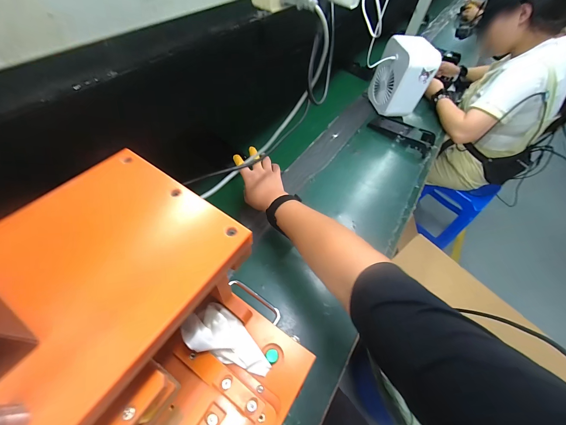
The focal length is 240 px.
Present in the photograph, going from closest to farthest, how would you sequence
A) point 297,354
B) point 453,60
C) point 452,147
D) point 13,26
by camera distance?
point 13,26
point 297,354
point 452,147
point 453,60

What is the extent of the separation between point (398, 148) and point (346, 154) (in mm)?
204

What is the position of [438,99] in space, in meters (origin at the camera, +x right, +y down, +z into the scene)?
(0.613, -0.447, 0.962)

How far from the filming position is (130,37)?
0.896 meters

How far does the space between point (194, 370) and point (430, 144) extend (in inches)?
35.30

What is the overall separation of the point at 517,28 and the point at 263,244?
1115 mm

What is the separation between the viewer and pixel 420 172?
0.735 metres

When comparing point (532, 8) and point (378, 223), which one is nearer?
point (378, 223)

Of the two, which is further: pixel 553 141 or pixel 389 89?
pixel 553 141

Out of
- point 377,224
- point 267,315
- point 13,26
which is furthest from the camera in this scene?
point 377,224

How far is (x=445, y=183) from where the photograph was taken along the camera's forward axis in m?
1.151

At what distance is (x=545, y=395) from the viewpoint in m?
0.172

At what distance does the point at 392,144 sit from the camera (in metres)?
0.830

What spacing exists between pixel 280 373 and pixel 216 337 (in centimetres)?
9.3

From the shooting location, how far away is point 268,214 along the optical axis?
0.478m

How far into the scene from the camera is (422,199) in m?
1.669

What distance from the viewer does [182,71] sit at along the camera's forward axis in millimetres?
888

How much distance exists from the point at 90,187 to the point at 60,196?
0.053 feet

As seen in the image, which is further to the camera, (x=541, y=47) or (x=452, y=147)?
(x=452, y=147)

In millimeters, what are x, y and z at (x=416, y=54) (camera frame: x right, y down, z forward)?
(402, -475, 735)

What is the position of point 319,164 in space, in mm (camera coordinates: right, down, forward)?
(103, -136, 695)

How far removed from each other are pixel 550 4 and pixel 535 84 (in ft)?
0.725

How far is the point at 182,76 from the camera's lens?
35.01 inches
